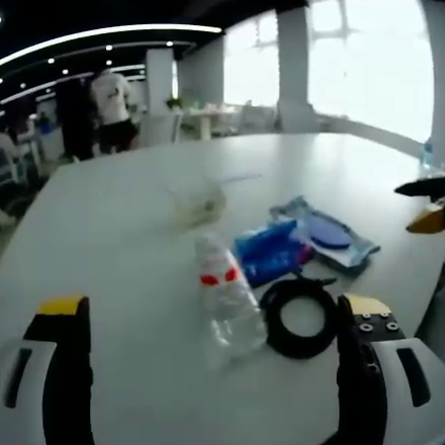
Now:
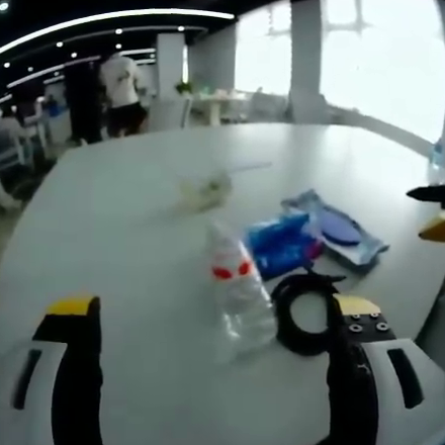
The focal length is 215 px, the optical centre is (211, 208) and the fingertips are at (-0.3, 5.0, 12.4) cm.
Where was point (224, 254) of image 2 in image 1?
[211, 261]
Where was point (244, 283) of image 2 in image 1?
[231, 289]
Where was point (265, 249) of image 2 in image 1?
[253, 257]
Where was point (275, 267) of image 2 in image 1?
[264, 274]
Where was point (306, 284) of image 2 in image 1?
[296, 289]
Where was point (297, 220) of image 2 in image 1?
[285, 227]
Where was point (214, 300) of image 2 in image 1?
[203, 308]
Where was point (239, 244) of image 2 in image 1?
[226, 251]
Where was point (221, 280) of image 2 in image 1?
[209, 287]
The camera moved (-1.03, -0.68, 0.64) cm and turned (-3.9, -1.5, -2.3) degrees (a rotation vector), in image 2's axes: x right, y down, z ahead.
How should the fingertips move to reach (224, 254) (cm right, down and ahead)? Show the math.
Match in image 1: (211, 261)
Lens distortion: small
Without the rotation = (211, 261) rotated by (3.9, 1.5, 2.3) degrees = (215, 246)
Shift in x = 215 − 224 = -9 px, too small to triangulate
Depth by eye ≈ 24.5 cm
Right of the camera ≈ 1.4 cm
Down from the camera ≈ 5.4 cm
Offset = (right, down, depth) − fingertips = (1.4, 5.4, 24.5) − (-0.3, 5.0, 12.4) = (1.7, 0.4, 12.1) cm
Would closing now pinch that exact spot? no
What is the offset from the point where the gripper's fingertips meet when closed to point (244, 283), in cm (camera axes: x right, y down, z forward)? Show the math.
Match in image 1: (231, 289)
Lens distortion: small
Without the rotation = (231, 289) rotated by (3.9, 1.5, 2.3) degrees = (233, 274)
Shift in x = 233 − 244 = -11 px
Pixels from centre = 233 − 211 = 22 px
Depth = (focal length × move right − pixels from centre × move ahead) / shift = (215 × (-1.03) − 22 × 0.64) / (-11) = (-221.45 − 14.08) / (-11) = -235.53 / (-11) = 21.4 cm
Right of the camera ≈ 3.4 cm
Down from the camera ≈ 7.9 cm
Offset = (right, down, depth) − fingertips = (3.4, 7.9, 21.4) − (-0.3, 5.0, 12.4) = (3.7, 2.9, 9.0) cm
Would closing now pinch that exact spot? no
